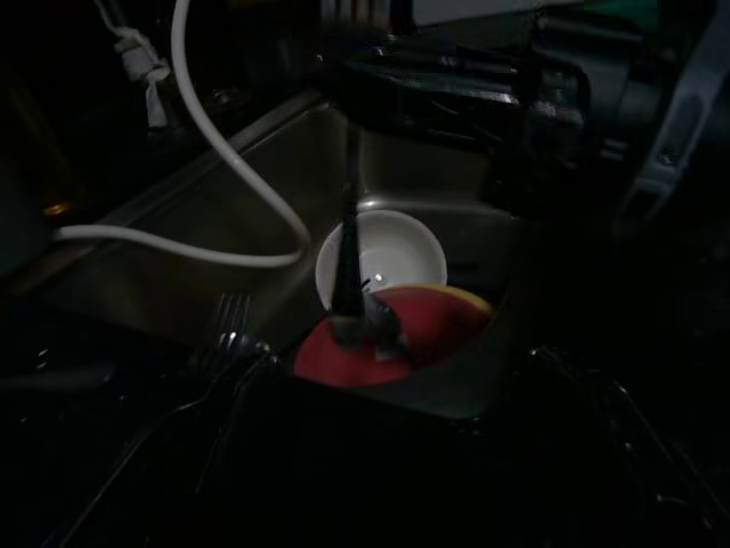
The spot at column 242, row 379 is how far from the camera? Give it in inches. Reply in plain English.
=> In this image, the depth of the spot at column 242, row 379 is roughly 3.2 inches.
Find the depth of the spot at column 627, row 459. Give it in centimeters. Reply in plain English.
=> The distance between the lens and the spot at column 627, row 459 is 6.7 centimeters.
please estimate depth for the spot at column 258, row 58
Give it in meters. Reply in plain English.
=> The distance from the camera to the spot at column 258, row 58 is 0.631 meters.
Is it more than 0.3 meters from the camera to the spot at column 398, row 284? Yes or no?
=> yes
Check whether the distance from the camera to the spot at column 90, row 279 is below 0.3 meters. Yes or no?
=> no
